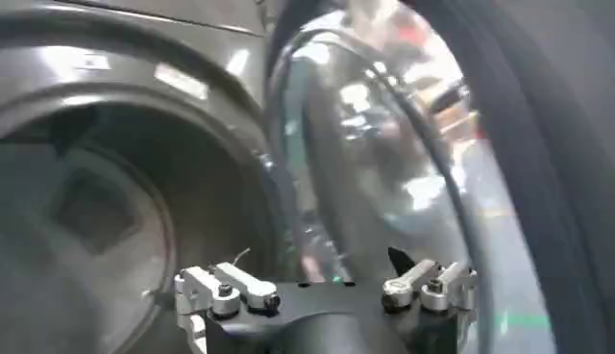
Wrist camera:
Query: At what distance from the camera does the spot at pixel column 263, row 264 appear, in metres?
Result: 0.517 m
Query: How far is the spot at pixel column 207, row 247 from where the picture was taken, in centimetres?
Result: 48.3 cm
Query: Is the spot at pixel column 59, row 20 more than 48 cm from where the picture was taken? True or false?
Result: false
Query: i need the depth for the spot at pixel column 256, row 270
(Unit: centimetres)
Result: 51.2 cm
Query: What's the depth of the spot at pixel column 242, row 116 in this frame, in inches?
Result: 19.3 in
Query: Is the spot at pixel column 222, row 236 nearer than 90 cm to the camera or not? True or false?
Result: true
